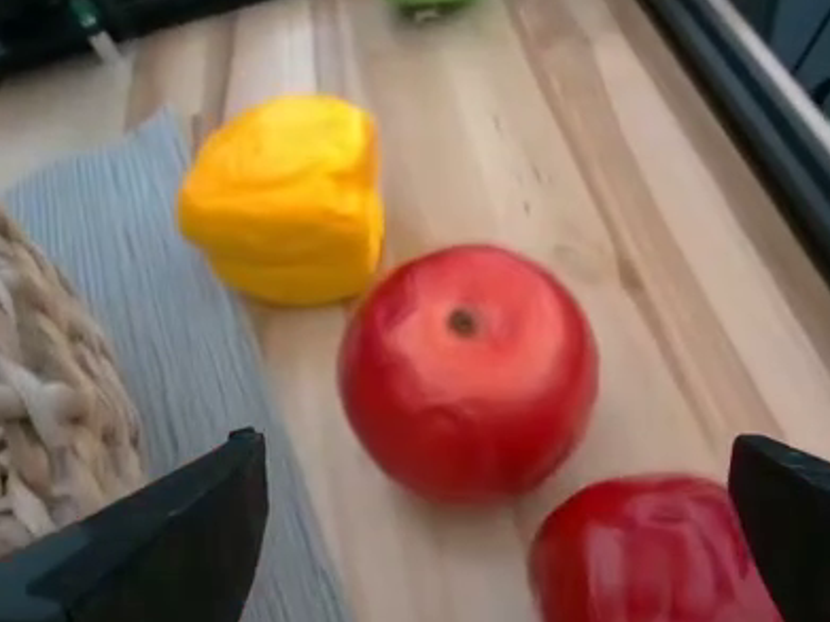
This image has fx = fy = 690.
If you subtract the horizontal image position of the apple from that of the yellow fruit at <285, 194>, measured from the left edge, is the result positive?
no
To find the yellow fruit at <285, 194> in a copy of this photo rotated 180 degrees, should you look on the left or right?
right
